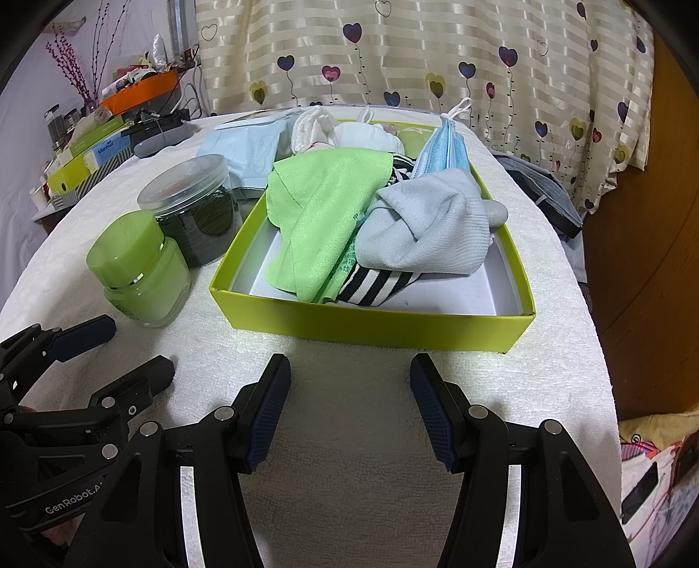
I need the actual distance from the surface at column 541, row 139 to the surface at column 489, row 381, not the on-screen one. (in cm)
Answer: I'd say 81.6cm.
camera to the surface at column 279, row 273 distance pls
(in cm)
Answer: It's 14.5cm away.
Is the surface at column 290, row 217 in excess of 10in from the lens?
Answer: nope
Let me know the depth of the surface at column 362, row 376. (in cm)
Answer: Approximately 12.1cm.
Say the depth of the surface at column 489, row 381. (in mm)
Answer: The surface at column 489, row 381 sits about 114mm away.
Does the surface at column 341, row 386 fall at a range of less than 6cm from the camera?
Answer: nope
